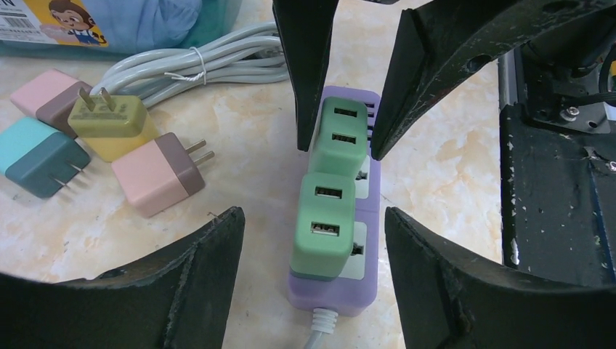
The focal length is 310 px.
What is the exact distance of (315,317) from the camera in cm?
17.3

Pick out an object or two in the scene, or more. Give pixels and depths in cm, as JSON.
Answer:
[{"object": "purple power strip", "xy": [333, 297], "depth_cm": 16.3}]

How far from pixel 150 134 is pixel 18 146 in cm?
8.0

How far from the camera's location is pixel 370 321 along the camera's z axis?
7.33 inches

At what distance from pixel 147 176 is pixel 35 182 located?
0.073 m

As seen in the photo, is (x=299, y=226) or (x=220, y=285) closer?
(x=220, y=285)

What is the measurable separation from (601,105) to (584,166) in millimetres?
75

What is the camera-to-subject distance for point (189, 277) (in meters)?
0.085

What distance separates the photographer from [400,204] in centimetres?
22.8

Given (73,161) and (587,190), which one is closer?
(73,161)

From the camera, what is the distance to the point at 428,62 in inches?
4.78

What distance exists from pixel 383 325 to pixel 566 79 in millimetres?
288

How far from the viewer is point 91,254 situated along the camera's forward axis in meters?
0.196

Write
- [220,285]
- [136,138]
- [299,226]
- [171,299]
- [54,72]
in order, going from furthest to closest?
[54,72]
[136,138]
[299,226]
[220,285]
[171,299]

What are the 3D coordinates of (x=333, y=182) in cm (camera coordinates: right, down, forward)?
(1.0, 0.4, 14.6)

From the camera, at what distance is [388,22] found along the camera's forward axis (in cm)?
34.2

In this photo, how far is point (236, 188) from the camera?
226 mm

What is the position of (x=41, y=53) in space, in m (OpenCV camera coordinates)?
(-0.240, -0.107, 0.274)
